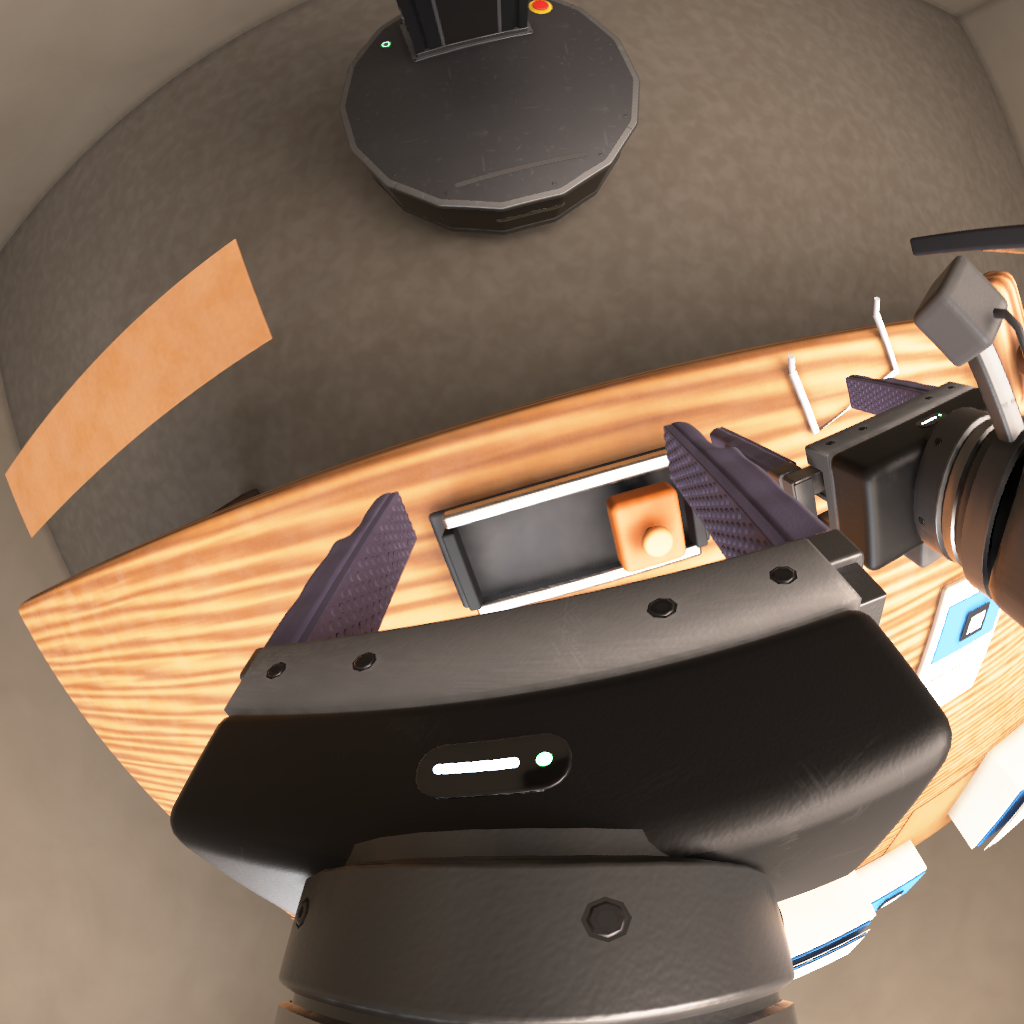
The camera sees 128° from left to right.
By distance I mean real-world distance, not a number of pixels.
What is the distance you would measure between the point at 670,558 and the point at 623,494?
2.32 inches

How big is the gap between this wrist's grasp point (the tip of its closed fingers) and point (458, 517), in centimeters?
16.0

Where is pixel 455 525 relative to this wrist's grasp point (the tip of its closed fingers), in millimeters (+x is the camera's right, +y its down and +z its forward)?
(-51, 21, 154)

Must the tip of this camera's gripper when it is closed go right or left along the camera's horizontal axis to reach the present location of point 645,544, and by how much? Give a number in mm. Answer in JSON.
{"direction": "right", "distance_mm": 80}

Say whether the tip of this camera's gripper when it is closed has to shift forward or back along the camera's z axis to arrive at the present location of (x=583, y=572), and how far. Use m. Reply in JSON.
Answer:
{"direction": "forward", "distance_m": 0.177}

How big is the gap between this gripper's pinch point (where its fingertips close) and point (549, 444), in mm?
169

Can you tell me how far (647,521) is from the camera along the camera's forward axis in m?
0.310

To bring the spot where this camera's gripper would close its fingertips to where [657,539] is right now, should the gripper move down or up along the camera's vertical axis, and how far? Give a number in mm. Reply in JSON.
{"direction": "down", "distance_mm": 30}

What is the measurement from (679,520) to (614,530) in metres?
0.048

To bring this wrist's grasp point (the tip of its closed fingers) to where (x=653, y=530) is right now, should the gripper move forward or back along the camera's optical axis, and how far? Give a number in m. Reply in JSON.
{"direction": "forward", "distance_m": 0.109}

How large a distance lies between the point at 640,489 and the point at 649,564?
55 millimetres

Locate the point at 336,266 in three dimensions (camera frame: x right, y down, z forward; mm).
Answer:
(-423, -592, 940)

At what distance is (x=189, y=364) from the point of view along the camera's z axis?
1.040 ft

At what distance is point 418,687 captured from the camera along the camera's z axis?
65 millimetres

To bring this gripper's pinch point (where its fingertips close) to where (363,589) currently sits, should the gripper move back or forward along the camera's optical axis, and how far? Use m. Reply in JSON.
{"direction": "back", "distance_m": 0.046}

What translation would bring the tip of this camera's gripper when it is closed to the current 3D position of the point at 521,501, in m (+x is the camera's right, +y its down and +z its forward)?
(-0.002, 0.004, 0.148)

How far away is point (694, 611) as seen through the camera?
0.208 feet

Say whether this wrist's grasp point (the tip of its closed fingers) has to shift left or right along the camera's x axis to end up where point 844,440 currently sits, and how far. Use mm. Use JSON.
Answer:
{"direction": "right", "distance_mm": 137}

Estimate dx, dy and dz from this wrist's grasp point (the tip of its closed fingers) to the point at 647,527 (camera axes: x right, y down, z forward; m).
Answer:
(0.086, 0.022, 0.126)

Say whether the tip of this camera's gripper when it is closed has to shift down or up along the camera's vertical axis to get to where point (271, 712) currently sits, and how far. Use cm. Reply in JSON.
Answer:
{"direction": "down", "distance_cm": 4.6}
